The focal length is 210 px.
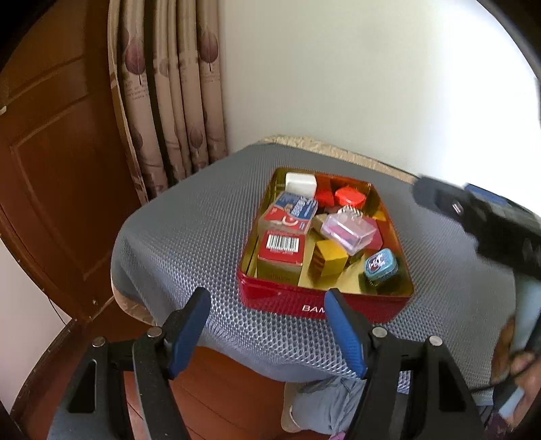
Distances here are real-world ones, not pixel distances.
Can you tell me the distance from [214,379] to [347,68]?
1.110 metres

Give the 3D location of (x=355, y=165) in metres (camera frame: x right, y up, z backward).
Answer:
(0.239, 0.180, -0.507)

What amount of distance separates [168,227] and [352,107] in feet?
1.949

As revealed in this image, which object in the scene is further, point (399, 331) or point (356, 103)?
point (356, 103)

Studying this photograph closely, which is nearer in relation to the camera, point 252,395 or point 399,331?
point 399,331

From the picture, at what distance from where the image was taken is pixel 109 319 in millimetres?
708

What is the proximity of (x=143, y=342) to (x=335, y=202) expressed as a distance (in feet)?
1.051

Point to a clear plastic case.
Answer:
[348, 232]

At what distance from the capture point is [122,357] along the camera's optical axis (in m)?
0.055

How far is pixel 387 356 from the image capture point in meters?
0.055

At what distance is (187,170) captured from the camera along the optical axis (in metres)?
0.757

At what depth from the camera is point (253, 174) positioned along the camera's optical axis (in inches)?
17.09

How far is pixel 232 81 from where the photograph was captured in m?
0.625

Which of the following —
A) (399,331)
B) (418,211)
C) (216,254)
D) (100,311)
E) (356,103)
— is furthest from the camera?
(100,311)

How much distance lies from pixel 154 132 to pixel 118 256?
450 millimetres

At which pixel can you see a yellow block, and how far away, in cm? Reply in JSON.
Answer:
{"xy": [329, 261], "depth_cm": 22.3}

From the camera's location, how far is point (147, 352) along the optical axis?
2.22 inches

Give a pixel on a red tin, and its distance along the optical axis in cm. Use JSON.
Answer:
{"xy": [314, 302], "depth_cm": 17.9}

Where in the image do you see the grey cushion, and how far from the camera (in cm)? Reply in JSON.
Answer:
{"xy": [189, 237], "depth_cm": 29.0}

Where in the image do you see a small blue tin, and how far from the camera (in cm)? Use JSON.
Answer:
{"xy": [380, 264], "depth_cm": 21.4}

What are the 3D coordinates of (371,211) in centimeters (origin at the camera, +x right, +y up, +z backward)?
(17.4, 3.5, -31.7)

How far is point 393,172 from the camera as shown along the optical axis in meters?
0.503

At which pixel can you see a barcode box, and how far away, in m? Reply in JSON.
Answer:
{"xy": [282, 248], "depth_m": 0.209}
